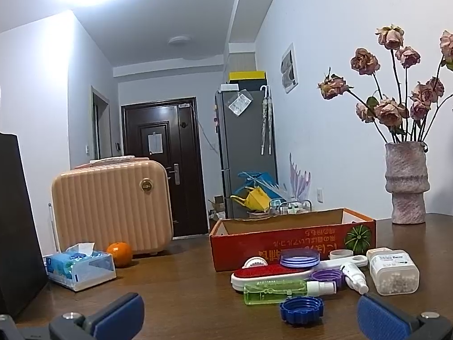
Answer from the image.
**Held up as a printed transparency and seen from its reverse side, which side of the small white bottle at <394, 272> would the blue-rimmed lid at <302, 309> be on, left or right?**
Right

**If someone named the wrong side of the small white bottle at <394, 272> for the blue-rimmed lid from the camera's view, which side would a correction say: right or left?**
Left

